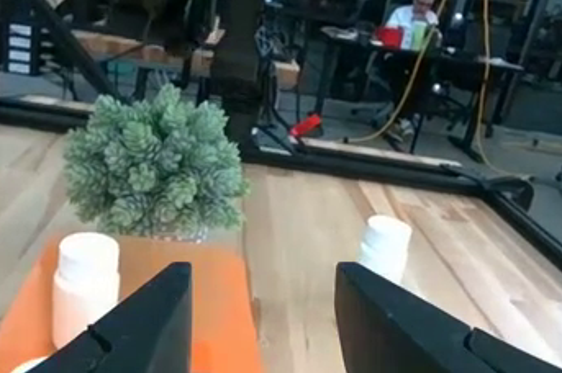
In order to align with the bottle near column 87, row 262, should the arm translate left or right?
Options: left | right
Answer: left
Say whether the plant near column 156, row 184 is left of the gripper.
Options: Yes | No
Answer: Yes
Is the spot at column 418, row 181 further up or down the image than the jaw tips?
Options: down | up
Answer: up
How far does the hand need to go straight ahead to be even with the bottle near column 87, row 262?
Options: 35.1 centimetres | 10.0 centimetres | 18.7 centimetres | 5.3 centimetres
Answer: 18.7 centimetres
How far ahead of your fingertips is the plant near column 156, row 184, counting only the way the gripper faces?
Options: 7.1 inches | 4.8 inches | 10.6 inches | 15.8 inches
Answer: 10.6 inches
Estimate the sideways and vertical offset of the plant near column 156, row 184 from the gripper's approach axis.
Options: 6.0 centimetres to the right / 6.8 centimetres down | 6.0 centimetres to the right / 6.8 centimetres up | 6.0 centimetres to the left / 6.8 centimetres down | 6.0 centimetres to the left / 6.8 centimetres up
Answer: 6.0 centimetres to the left / 6.8 centimetres down
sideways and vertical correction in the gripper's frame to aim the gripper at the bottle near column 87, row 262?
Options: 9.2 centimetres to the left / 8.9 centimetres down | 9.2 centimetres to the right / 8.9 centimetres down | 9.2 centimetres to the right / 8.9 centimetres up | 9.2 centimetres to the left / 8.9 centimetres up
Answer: 9.2 centimetres to the left / 8.9 centimetres down
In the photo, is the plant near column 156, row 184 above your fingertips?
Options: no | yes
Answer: yes
